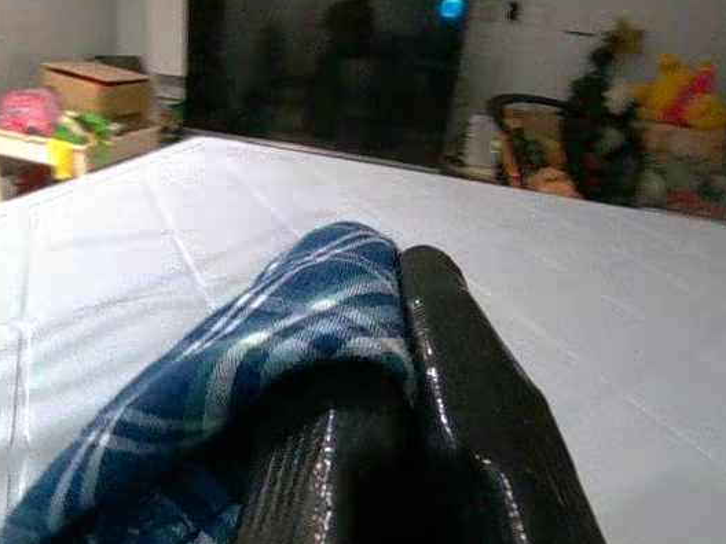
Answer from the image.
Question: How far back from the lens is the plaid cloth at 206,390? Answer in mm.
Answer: 63 mm.

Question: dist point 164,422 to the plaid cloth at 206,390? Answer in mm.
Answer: 7 mm.

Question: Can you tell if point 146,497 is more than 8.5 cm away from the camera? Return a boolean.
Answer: False

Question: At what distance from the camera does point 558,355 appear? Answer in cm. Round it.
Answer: 38 cm.

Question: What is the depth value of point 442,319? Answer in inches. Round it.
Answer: 3 in.

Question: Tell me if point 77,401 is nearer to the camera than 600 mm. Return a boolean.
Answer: True

